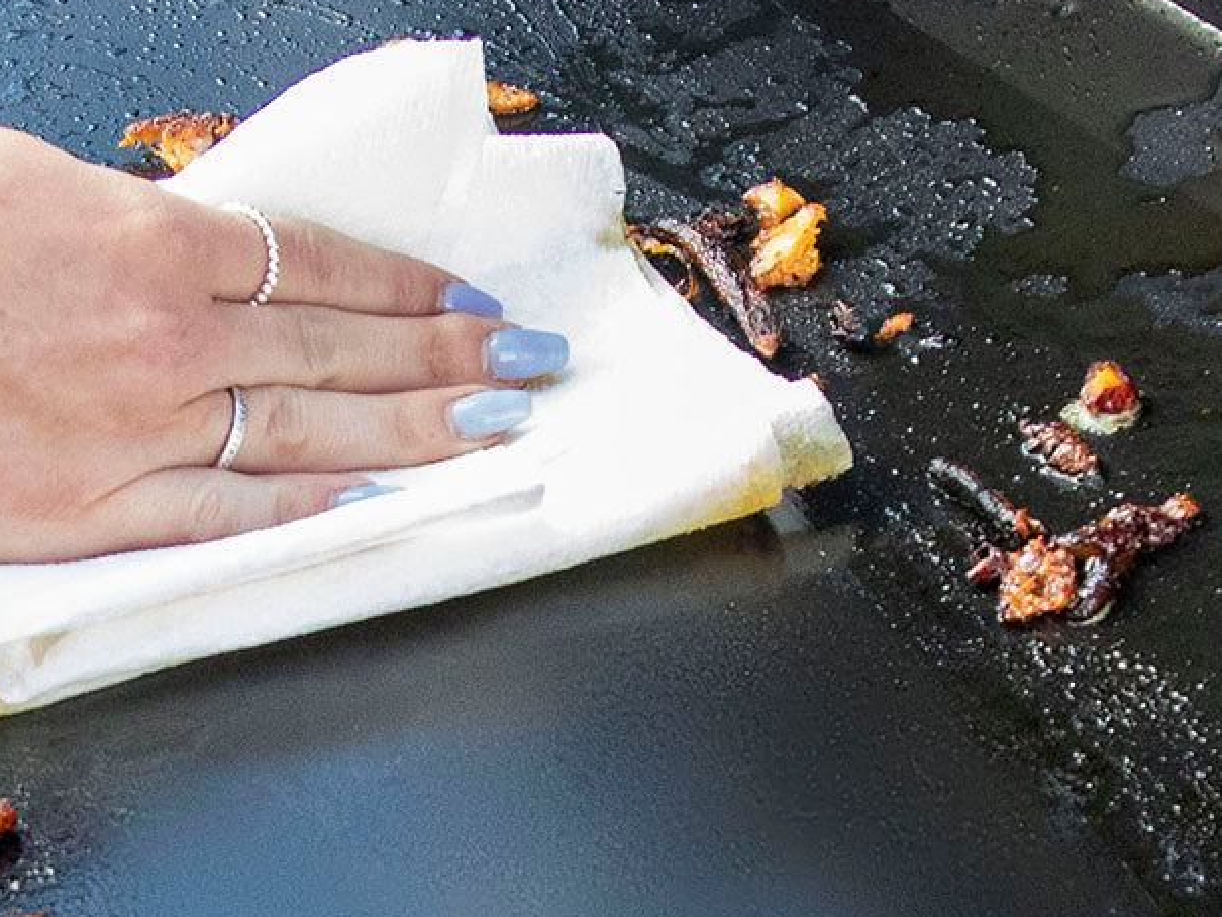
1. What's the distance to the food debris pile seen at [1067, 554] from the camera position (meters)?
0.640 m, roughly.
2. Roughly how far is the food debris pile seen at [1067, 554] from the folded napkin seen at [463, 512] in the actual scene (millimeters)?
Estimated: 133 mm.
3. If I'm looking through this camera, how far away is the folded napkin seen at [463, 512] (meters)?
It's about 0.633 m away.
